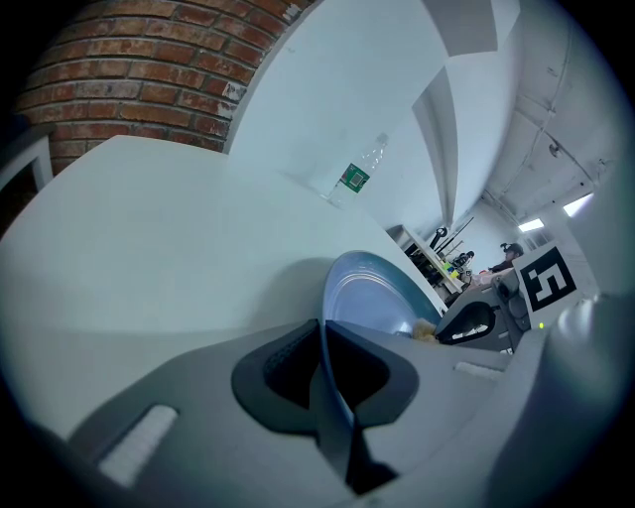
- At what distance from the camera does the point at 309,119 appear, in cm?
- Around 29.2 cm.
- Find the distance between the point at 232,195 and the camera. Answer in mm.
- Around 185 mm.
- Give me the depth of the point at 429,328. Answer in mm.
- Around 173 mm.
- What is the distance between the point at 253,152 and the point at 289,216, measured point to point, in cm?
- Around 21.8 cm.
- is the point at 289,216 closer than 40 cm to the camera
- Yes.
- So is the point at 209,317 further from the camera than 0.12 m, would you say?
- No.
